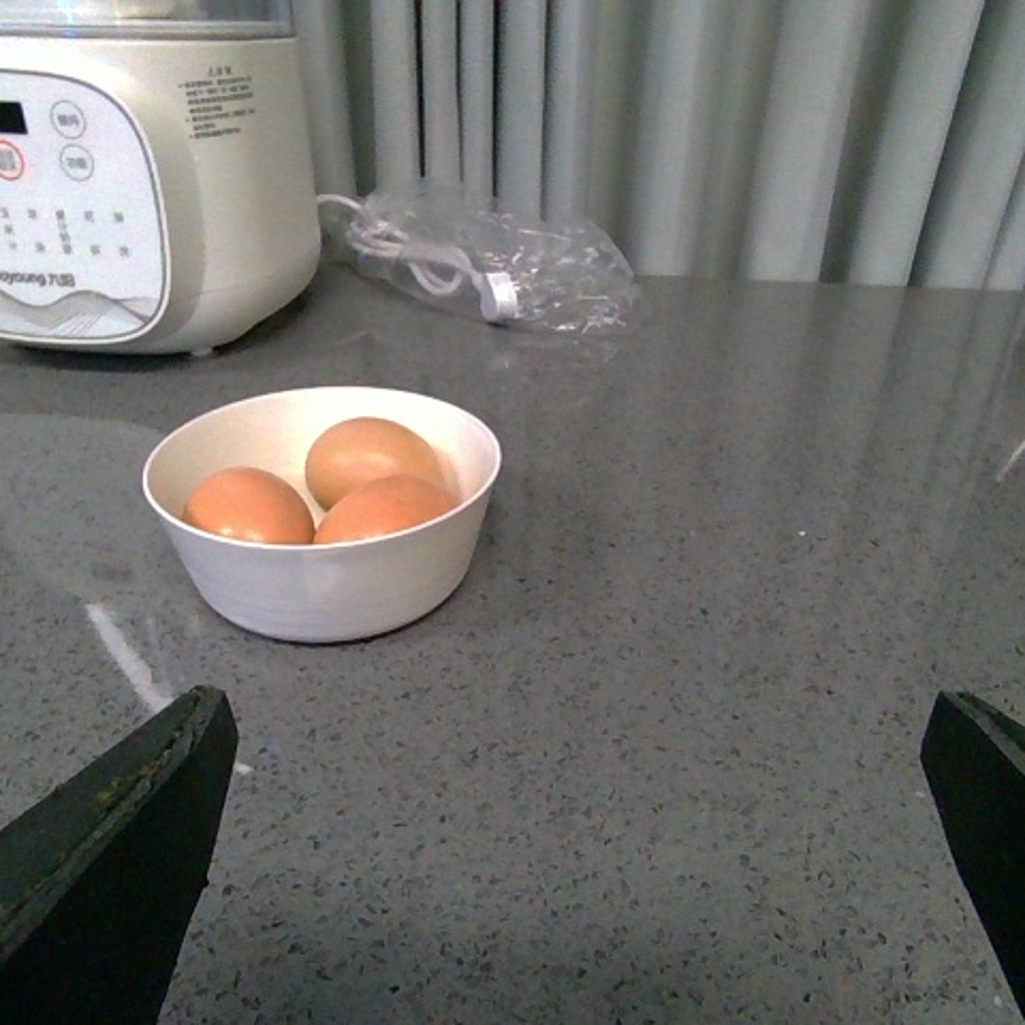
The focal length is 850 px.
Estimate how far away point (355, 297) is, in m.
0.605
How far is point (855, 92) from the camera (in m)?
0.622
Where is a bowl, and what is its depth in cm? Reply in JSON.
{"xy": [357, 588], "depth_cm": 25.4}
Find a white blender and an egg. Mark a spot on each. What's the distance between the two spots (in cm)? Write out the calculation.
White blender: at (97, 165), depth ≈ 40.7 cm
Egg: at (244, 502), depth ≈ 26.7 cm
Gap in the image plane ≈ 20.2 cm
Depth gap = 40.7 - 26.7 = 14.0 cm
Distance = sqrt(gap in the image plane^2 + depth gap^2) = sqrt(20.2^2 + 14.0^2) = 24.6 cm
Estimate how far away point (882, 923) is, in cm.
19.5
